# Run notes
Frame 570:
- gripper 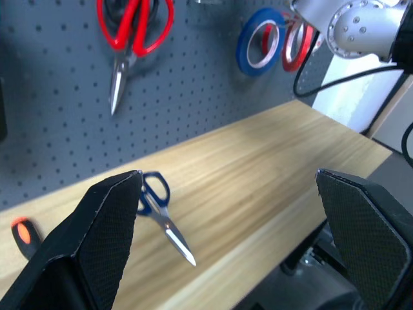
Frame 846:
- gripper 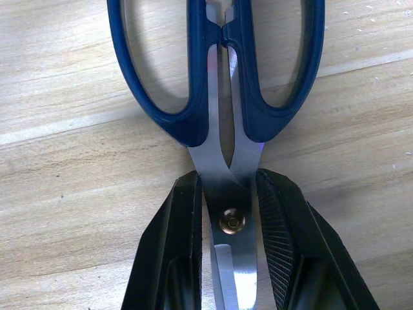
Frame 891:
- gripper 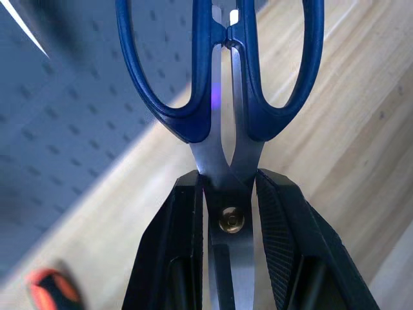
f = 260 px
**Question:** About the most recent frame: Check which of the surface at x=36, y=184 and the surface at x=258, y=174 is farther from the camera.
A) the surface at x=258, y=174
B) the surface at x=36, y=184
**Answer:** B)

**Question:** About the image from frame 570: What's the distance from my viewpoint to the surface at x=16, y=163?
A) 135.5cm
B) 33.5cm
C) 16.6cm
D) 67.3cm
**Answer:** B)

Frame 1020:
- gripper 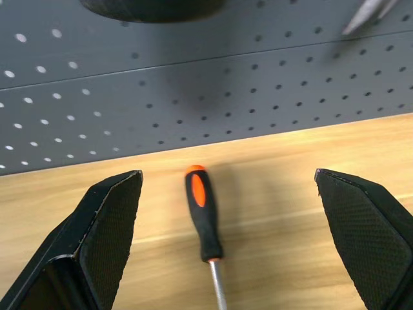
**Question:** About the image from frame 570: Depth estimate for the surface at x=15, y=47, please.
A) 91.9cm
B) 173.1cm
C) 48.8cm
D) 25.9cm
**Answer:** D)

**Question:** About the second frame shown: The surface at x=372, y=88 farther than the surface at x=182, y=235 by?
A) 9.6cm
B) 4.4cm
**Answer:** B)

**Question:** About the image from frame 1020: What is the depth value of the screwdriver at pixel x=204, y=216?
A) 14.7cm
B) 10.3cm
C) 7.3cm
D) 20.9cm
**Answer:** D)

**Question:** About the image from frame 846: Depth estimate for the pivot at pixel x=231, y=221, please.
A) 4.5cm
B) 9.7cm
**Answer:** B)

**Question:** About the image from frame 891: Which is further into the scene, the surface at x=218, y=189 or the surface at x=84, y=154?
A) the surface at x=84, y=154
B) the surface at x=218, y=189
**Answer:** A)

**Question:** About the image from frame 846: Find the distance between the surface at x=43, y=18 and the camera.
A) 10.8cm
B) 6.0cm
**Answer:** A)

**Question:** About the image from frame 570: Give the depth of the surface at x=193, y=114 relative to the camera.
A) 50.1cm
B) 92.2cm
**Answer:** A)

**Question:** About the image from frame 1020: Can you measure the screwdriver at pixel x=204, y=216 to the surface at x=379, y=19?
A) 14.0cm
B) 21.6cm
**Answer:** B)

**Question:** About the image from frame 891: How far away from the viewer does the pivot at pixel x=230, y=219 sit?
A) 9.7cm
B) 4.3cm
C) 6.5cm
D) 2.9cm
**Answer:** A)

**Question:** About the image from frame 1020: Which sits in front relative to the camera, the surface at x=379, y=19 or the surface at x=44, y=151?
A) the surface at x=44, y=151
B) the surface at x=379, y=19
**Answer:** B)

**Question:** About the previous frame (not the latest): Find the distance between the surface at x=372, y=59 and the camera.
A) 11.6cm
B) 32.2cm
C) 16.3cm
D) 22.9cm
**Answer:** D)

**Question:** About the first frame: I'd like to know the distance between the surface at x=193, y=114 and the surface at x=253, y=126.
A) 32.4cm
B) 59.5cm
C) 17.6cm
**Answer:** C)

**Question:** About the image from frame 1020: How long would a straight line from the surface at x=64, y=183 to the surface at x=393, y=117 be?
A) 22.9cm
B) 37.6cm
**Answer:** B)

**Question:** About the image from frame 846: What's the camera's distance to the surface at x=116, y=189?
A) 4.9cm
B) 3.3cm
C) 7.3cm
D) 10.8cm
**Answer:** D)

